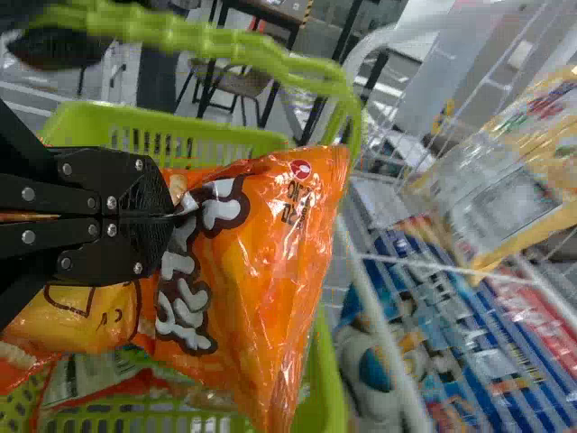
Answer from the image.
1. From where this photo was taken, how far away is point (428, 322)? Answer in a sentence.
It's roughly 40.2 cm from the lens.
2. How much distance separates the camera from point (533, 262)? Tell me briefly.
Around 43.1 cm.
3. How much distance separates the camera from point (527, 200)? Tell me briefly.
Around 36.2 cm.
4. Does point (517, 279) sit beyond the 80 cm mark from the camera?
No.
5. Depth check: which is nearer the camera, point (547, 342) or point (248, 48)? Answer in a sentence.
The nearer one is point (248, 48).
